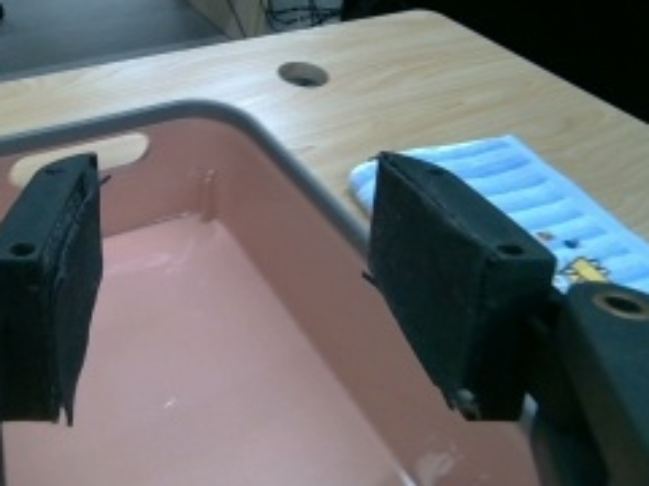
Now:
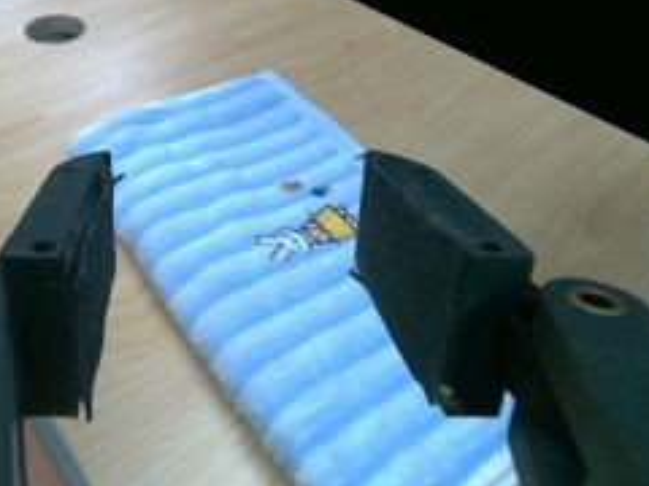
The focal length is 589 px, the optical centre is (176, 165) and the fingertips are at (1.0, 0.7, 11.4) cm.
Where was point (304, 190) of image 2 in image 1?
[556, 240]
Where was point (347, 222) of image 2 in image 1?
[599, 272]
